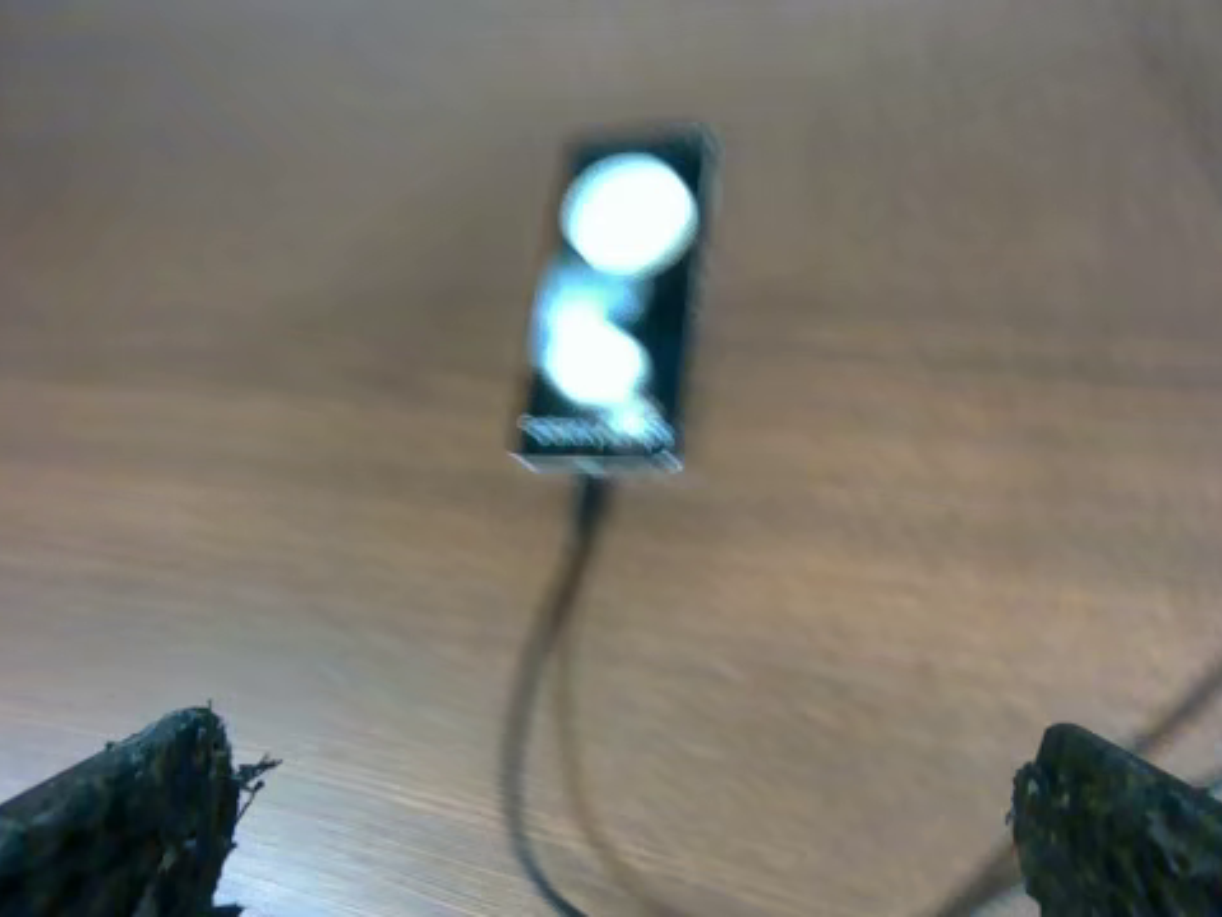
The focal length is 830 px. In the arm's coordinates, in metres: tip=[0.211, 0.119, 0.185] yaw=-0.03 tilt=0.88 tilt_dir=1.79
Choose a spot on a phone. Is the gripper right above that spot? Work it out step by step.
Phone: pixel (612, 309)
Going straight down, the gripper lands at: (811, 799)
Gap right in the image: about -0.070 m
Gap up in the image: about 0.195 m
Image right, in the arm's axes = (cos(yaw), sin(yaw)) = (cos(-0.03), sin(-0.03)) = (1.000, -0.030)
Image up, in the arm's axes = (-sin(yaw), cos(yaw)) = (0.030, 1.000)
Move = gap right * image right + gap up * image up = -0.070 * (1.000, -0.030) + 0.195 * (0.030, 1.000) = (-0.064, 0.197) m
Target = tip + move = (0.211, 0.119) + (-0.064, 0.197) = (0.147, 0.316) m
Length of the move = sqrt((-0.064)^2 + 0.197^2) = 0.207 m
Lined up (within 0.02 m)? 0.207 >= 0.02, so no
